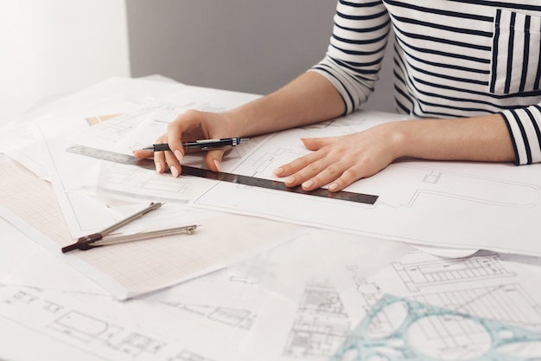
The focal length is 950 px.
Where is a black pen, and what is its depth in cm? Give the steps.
Location: (200, 144)
Endpoints: (143, 149), (249, 139)
Size in pixels = √((249 - 143)² + (149 - 139)²) = 106 px
True size ≈ 13.1 cm
Distance = focal length · true size / size in pixels = 950 · 13.1 / 106 = 117.4 cm
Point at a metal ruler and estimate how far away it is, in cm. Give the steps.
Location: (224, 177)
Endpoints: (68, 148), (374, 203)
Size in pixels = √((374 - 68)² + (203 - 148)²) = 311 px
True size ≈ 36.7 cm
Distance = focal length · true size / size in pixels = 950 · 36.7 / 311 = 112.1 cm
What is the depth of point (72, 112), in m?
1.34
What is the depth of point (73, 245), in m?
0.97
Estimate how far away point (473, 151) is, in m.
1.15
